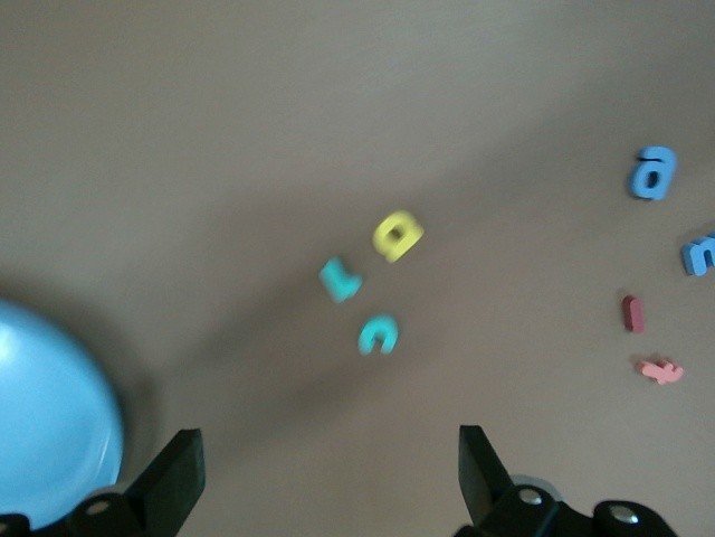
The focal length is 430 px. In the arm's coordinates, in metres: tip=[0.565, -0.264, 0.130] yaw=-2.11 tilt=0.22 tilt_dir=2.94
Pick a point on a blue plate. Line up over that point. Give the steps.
Blue plate: pixel (60, 416)
Going straight down, the gripper lands at: (330, 307)
Error right in the picture ≈ -0.186 m
Error up in the picture ≈ -0.066 m
Picture right, in the arm's axes = (cos(yaw), sin(yaw)) = (cos(-2.11), sin(-2.11)) = (-0.513, -0.858)
Picture up, in the arm's axes = (-sin(yaw), cos(yaw)) = (0.858, -0.513)
Move = error right · picture right + error up · picture up = -0.186 · (-0.513, -0.858) + (-0.066) · (0.858, -0.513) = (0.039, 0.193) m
New position = tip + move = (0.565, -0.264) + (0.039, 0.193) = (0.604, -0.071) m
Distance to move = √(0.039² + 0.193²) = 0.197 m
Lined up before moving (within 0.02 m)? 0.197 ≥ 0.02, so no
